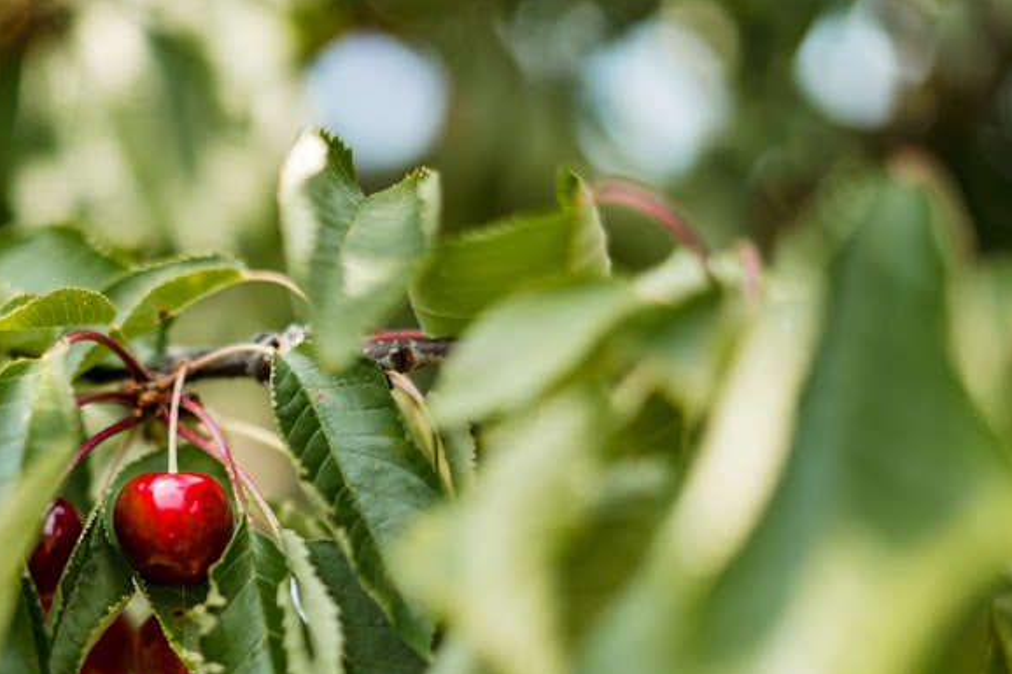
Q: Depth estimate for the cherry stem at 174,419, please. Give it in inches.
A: approx. 14.2 in
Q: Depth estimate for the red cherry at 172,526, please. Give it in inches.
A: approx. 13.4 in
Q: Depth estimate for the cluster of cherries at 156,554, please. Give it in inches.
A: approx. 13.4 in
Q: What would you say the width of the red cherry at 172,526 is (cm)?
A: approx. 2.0 cm
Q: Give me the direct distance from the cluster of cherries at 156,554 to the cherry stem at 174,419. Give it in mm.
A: approx. 30 mm
